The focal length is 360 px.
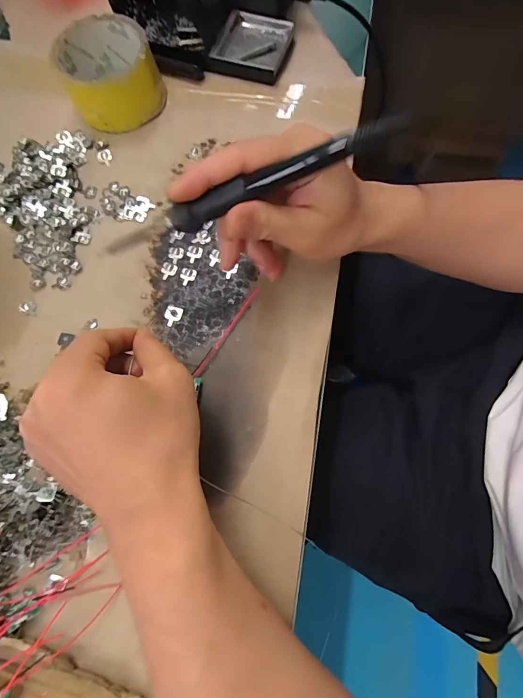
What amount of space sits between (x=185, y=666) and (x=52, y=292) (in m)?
0.28

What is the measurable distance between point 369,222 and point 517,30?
877mm

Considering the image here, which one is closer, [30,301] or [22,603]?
[22,603]

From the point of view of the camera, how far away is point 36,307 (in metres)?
0.31

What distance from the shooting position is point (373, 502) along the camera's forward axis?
1.150 feet

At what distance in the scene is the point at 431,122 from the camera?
1020mm

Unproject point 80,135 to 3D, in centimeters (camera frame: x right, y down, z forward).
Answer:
(-17.1, -20.3, 36.3)

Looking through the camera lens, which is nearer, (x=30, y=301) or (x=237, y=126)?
(x=30, y=301)

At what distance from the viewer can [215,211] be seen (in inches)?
8.92

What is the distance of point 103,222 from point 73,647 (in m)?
0.32

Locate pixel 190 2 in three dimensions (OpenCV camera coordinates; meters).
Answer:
(-0.063, -0.316, 0.344)

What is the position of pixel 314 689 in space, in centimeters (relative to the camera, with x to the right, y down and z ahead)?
(2.7, 17.3, 17.8)

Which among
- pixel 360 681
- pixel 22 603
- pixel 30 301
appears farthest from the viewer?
pixel 360 681

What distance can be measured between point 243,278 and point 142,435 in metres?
0.17

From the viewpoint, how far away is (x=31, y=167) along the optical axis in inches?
13.68

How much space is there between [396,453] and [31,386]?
32.6 centimetres

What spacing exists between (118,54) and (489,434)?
20.40 inches

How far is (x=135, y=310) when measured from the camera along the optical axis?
0.31m

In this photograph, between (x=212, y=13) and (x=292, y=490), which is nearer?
(x=292, y=490)

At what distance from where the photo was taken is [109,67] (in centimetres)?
38.5

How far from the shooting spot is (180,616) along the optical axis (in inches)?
6.81

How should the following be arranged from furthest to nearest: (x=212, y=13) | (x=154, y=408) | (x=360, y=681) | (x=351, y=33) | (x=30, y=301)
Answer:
(x=360, y=681) → (x=351, y=33) → (x=212, y=13) → (x=30, y=301) → (x=154, y=408)

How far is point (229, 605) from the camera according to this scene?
0.585ft
